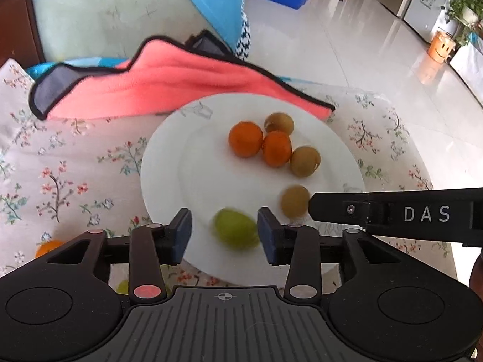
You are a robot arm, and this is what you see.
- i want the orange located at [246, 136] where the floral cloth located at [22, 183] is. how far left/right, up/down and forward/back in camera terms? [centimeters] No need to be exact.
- 21 centimeters left / 4 centimeters down / 4 centimeters back
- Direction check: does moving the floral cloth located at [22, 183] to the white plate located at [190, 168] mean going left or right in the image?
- right
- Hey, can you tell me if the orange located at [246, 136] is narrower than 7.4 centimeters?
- yes
